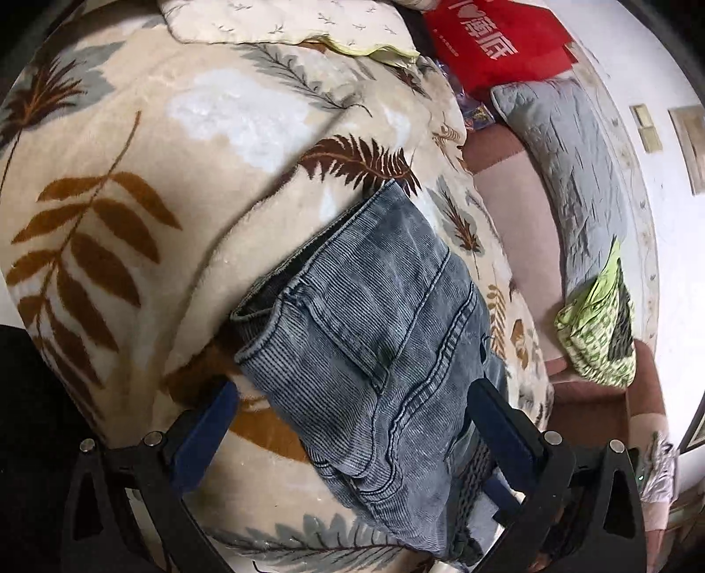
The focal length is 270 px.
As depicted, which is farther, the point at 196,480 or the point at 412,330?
the point at 412,330

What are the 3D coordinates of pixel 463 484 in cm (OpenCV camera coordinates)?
(9.2, 15.0, 17.1)

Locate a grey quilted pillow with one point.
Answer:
(568, 176)

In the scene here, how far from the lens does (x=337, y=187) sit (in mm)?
160

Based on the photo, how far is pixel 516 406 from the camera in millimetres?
369

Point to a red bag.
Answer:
(497, 39)

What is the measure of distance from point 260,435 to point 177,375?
4.7 cm

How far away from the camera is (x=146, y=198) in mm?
82

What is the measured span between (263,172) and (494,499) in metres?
0.29

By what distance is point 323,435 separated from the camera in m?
0.10

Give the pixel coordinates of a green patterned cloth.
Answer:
(599, 326)

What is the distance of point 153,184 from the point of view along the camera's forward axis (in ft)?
0.28

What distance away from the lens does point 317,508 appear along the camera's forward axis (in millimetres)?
116

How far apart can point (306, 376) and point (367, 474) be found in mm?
58

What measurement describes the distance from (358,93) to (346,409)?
238 millimetres

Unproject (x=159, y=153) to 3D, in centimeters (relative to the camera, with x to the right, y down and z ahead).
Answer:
(-8.8, -6.8, 8.6)

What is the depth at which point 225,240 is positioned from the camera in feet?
0.33

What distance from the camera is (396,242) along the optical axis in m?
0.16

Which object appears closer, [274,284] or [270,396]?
[270,396]
